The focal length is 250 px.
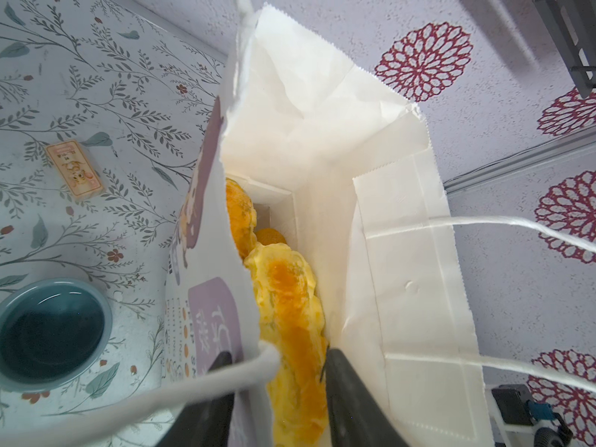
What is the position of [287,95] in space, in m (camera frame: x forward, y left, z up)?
(0.137, 0.007, 0.066)

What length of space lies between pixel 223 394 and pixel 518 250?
2.921 ft

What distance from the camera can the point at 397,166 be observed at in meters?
0.167

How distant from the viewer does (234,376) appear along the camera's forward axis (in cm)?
7.1

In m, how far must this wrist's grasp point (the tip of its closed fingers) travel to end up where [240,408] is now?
0.020

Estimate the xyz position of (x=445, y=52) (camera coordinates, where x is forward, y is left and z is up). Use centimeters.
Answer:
(46.9, -26.7, 29.1)

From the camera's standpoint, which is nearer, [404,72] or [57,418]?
[57,418]

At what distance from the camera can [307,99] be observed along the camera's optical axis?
0.141 m

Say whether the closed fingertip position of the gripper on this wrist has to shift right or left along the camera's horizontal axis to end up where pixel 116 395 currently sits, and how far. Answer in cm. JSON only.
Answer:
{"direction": "left", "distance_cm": 17.9}

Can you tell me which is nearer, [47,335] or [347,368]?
[347,368]

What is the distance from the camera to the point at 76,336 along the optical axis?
231 millimetres

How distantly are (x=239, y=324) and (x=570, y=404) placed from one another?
0.865 m

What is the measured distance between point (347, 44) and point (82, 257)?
0.501m

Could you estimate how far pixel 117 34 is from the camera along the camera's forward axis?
330 millimetres

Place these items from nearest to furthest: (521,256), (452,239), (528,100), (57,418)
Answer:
1. (452,239)
2. (57,418)
3. (528,100)
4. (521,256)

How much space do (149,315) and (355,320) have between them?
0.233 m

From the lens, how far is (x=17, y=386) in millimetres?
163

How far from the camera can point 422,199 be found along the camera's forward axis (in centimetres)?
15.8

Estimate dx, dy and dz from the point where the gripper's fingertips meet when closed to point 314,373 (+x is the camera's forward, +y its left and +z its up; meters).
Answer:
(0.090, -0.018, -0.052)

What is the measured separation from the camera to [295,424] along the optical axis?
16.8 centimetres

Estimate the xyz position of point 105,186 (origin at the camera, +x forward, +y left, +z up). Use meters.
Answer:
(0.280, 0.227, 0.040)

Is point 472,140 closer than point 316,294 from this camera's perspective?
No

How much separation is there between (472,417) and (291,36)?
0.190m

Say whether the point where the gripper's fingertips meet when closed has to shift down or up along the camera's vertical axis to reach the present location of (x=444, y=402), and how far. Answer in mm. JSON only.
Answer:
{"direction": "down", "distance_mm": 40}

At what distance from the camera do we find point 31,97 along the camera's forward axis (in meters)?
0.257

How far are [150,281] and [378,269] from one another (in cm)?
25.6

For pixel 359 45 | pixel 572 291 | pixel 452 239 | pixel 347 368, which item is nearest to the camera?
pixel 347 368
